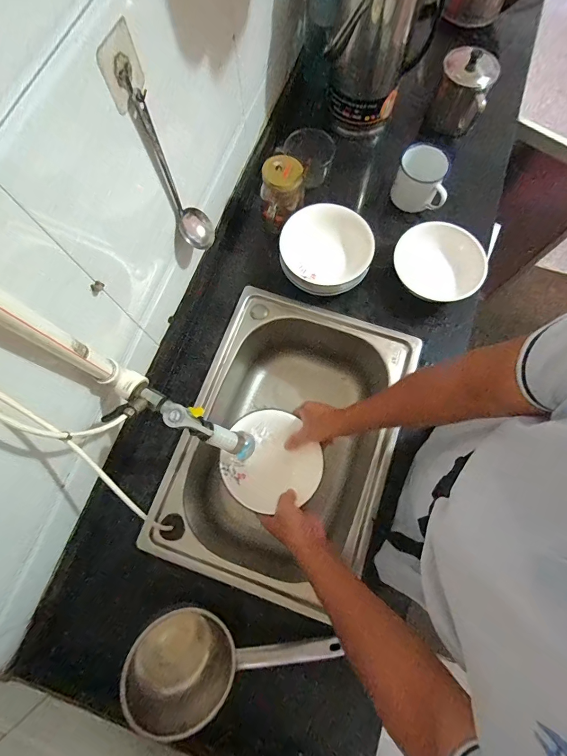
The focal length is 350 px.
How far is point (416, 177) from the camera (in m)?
0.67
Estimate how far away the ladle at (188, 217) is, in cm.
47.1
